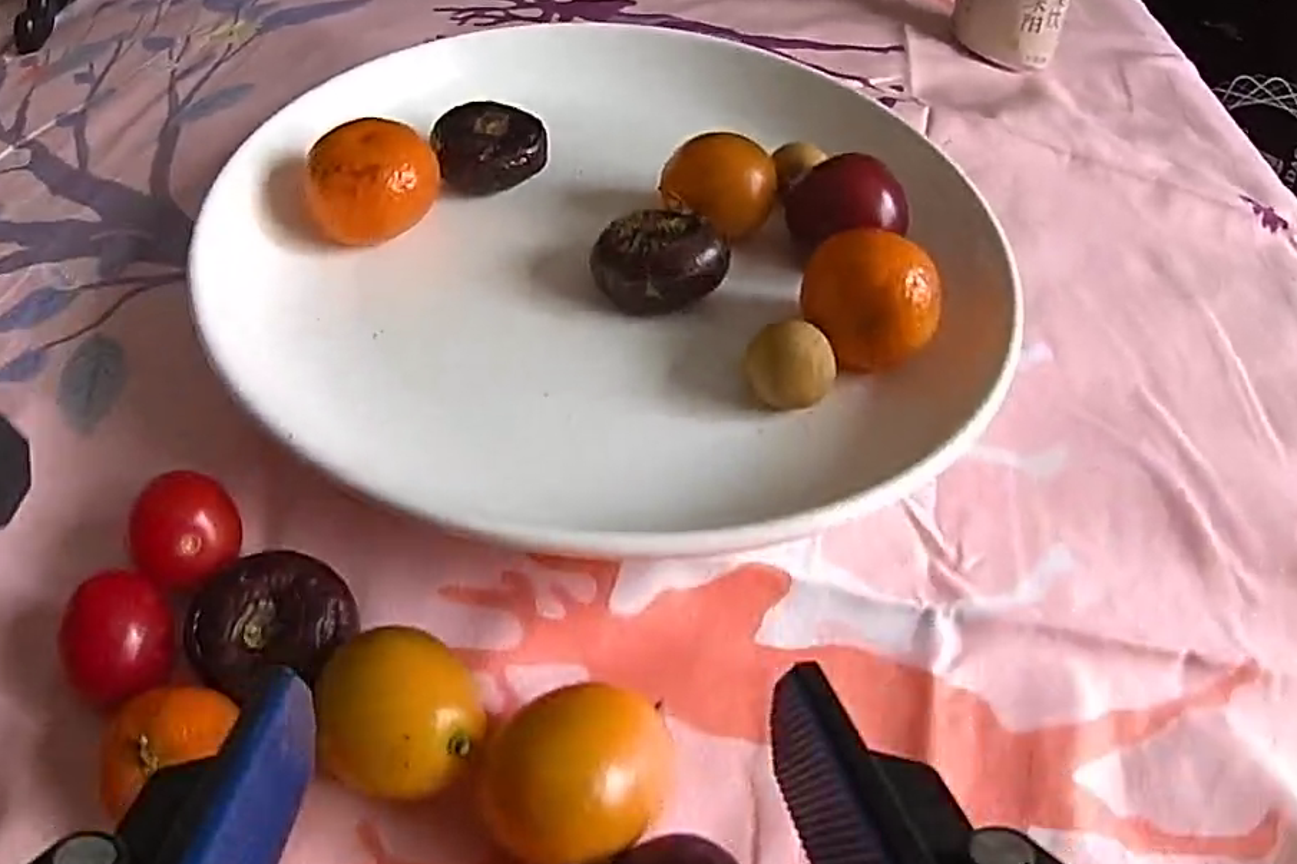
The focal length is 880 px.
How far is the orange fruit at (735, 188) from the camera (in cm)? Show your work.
Physical span ≈ 3.6 cm
Edges: (674, 153), (772, 210)
Span in the image = √((772 − 674)² + (210 − 153)²) = 113 px
Depth = focal length × physical span ÷ span in the image = 880 × 3.6 ÷ 113 = 28.0 cm
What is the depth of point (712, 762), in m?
0.184
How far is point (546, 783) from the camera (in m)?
0.154
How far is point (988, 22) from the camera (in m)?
0.400
